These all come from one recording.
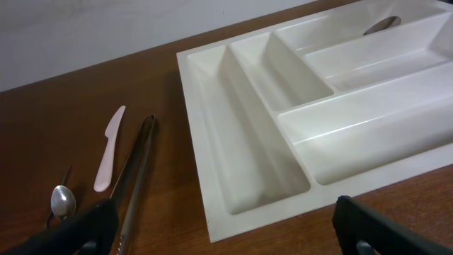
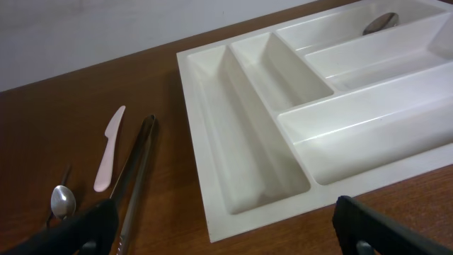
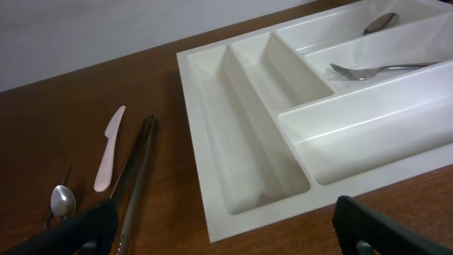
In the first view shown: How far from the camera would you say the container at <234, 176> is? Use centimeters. ~26.2 centimeters
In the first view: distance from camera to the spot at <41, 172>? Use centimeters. ~32.4 centimeters
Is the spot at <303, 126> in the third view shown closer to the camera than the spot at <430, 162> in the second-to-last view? no
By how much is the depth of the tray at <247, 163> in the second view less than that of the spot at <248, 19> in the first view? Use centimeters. 30.1 centimeters
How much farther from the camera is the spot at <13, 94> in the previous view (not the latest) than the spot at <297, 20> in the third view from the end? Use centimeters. 10.8 centimeters
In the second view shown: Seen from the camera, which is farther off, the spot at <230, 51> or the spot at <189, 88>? the spot at <230, 51>
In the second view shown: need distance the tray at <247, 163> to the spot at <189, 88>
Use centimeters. ~12.7 centimeters
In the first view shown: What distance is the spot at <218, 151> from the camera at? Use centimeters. ~29.0 centimeters
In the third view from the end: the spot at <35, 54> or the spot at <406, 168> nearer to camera the spot at <406, 168>
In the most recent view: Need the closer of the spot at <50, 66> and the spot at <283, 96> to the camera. the spot at <283, 96>
